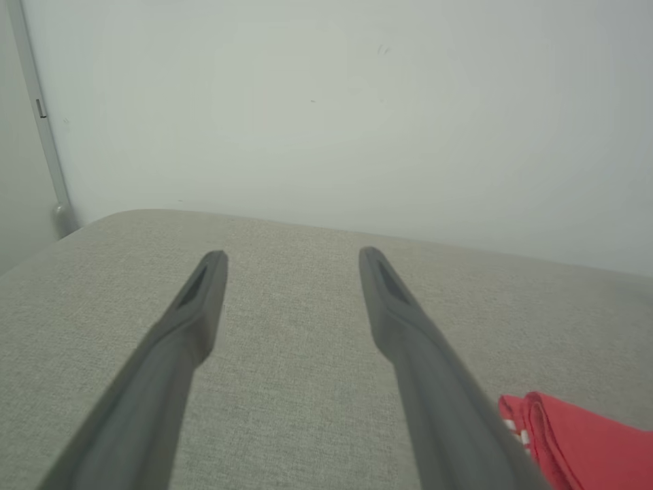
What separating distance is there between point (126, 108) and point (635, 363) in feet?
2.77

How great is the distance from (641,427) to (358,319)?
227 mm

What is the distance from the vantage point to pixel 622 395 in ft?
0.90

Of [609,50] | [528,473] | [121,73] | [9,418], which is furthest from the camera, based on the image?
[121,73]

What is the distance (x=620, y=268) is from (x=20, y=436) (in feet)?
3.08

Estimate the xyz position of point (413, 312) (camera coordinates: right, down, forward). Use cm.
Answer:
(2.0, 1.5, 7.9)

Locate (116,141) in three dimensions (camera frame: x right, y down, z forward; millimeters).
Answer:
(-441, -219, 668)

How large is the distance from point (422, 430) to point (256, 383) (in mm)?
208

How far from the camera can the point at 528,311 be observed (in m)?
0.36

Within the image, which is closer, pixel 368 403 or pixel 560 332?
pixel 368 403

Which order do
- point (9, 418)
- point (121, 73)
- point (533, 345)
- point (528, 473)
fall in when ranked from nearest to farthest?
1. point (528, 473)
2. point (9, 418)
3. point (533, 345)
4. point (121, 73)

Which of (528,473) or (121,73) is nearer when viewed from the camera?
(528,473)

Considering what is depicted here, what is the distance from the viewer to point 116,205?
0.74 m

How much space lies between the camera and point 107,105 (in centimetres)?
63.2

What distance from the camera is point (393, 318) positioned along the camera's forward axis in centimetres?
7.8

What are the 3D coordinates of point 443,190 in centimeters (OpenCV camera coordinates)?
(22.4, -10.5, 64.8)

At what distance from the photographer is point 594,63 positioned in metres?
0.53

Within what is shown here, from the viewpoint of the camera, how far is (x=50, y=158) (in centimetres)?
68.0

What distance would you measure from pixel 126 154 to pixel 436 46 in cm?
63.7

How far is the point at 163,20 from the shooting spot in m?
0.55

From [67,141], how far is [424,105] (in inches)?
29.27

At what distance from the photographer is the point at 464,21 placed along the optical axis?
520 millimetres
